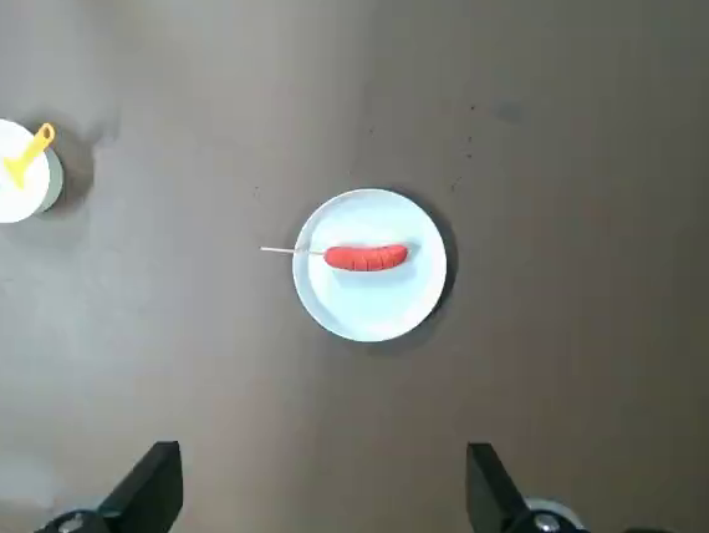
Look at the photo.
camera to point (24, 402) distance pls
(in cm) About 63.2 centimeters.
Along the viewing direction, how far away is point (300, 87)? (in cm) About 58.0 centimeters.
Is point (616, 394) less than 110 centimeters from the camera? Yes.
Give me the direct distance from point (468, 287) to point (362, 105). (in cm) About 25.4 centimeters.
